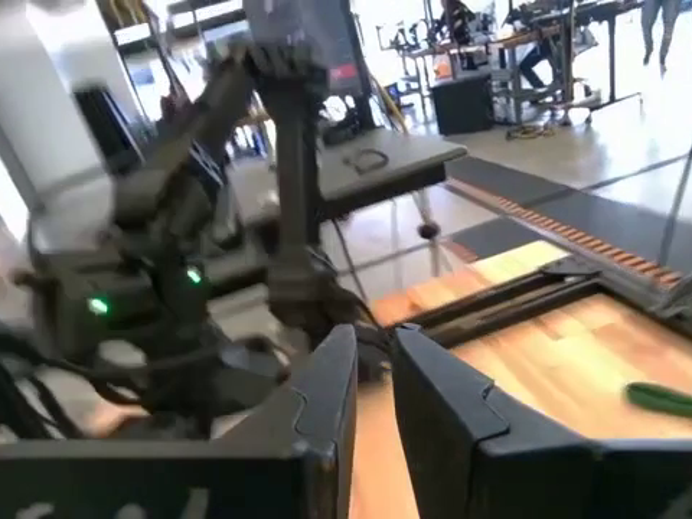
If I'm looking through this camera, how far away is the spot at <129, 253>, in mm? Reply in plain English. The spot at <129, 253> appears at a camera distance of 331 mm.
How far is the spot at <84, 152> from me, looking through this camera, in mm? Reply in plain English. The z-distance from the camera to the spot at <84, 152> is 4912 mm.
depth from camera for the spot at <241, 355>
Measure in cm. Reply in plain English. The distance from the camera to the spot at <241, 355> is 38.9 cm.
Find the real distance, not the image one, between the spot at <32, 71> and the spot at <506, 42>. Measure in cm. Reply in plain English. Straight-line distance, the spot at <32, 71> to the spot at <506, 42>: 475.1 cm.
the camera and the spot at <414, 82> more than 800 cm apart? no
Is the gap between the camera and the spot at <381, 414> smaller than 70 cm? yes
